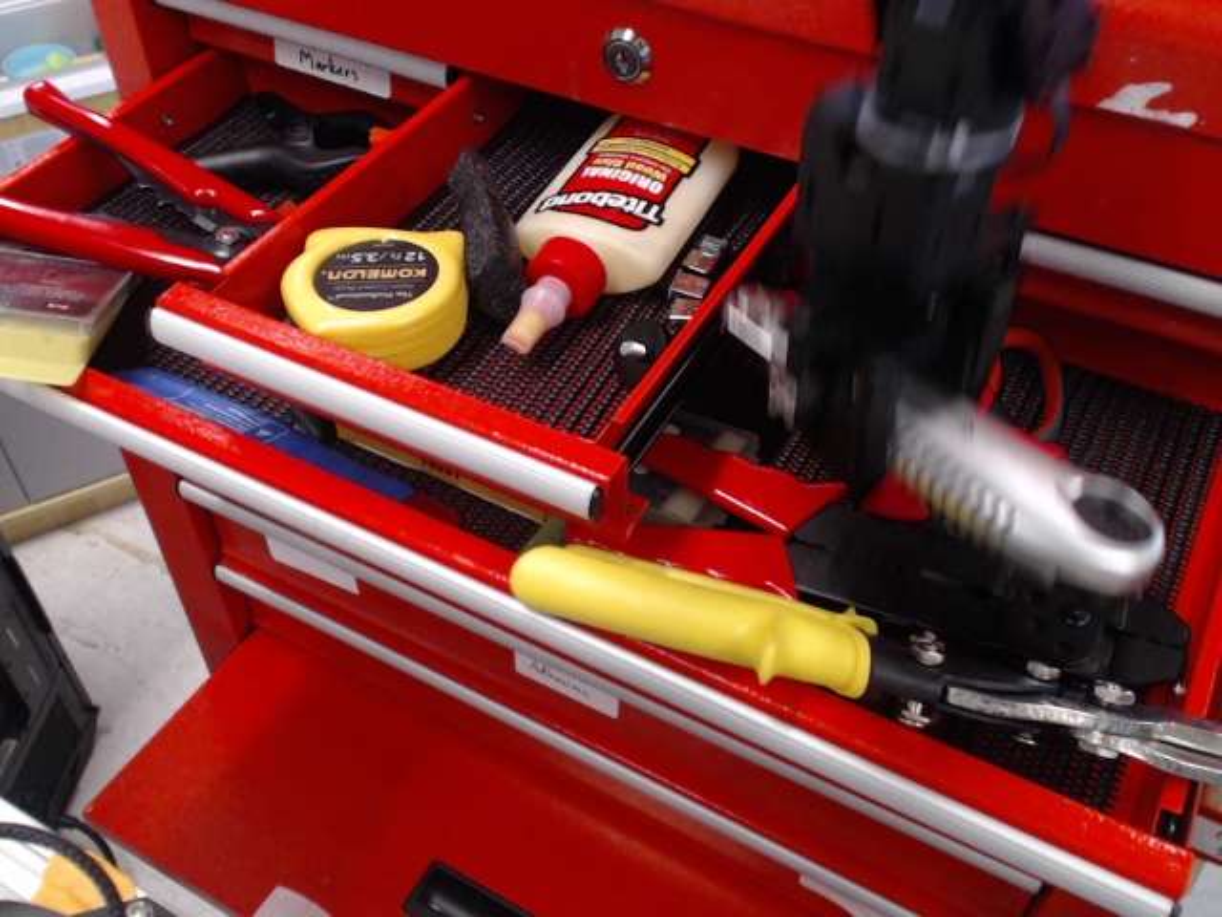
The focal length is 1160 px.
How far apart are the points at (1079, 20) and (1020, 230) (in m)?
0.073
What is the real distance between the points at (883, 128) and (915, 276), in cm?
3.9
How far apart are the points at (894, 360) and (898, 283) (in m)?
0.028
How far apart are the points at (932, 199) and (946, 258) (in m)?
0.023
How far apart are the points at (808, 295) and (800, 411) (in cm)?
3.2
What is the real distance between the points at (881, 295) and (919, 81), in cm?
5.9
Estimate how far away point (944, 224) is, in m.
0.297
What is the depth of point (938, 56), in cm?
27.0
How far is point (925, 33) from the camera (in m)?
0.269
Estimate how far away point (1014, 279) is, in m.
0.352
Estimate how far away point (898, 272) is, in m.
0.308
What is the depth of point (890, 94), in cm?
28.5
